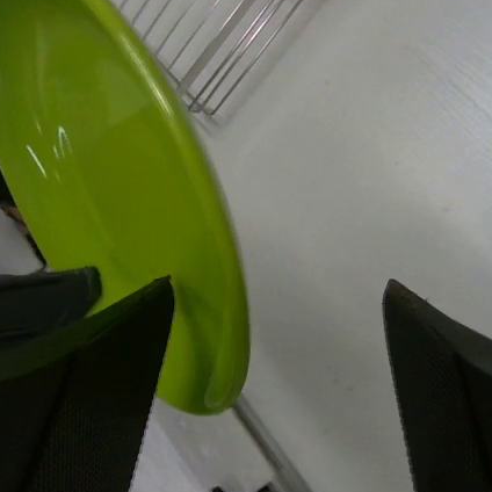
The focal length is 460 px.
| end effector lateral offset to the lime green plate at column 105, row 166 (inches) | left 3.0 |
| the lime green plate at column 105, row 166 forward separation from the fingertips along the gripper's axis (inches) | 2.5 |
